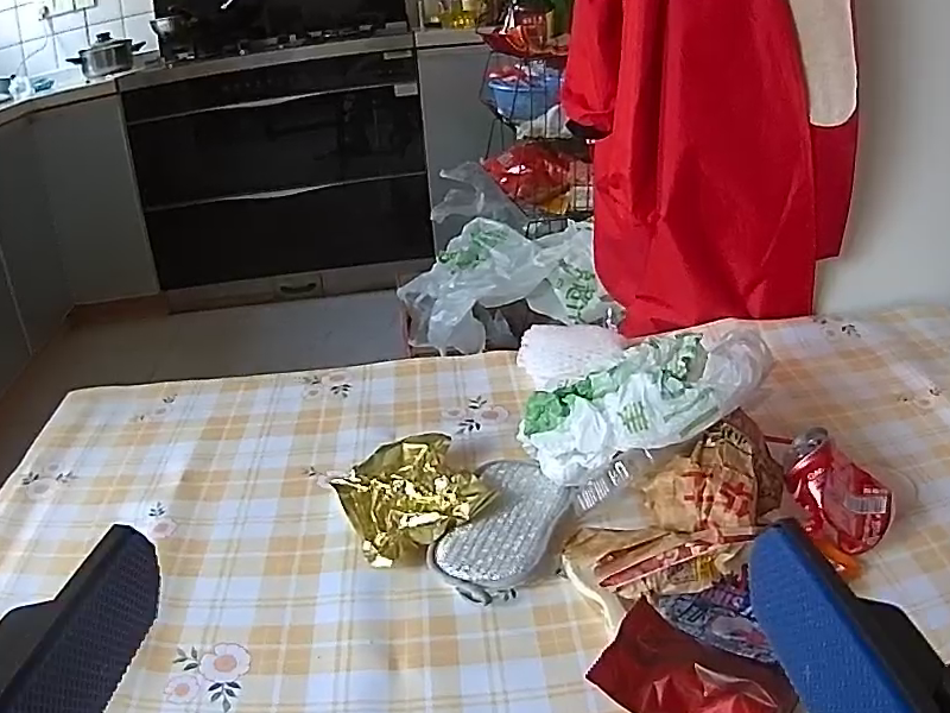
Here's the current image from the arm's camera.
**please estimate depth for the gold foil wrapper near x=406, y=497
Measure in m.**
around 0.602 m

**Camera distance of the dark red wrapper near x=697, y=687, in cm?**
around 37.8 cm

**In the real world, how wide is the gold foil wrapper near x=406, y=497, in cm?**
around 11.3 cm

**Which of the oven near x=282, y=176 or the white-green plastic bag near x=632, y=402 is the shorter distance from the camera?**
the white-green plastic bag

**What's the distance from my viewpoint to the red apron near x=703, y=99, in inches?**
around 29.2 in

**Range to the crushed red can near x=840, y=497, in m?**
around 0.497 m

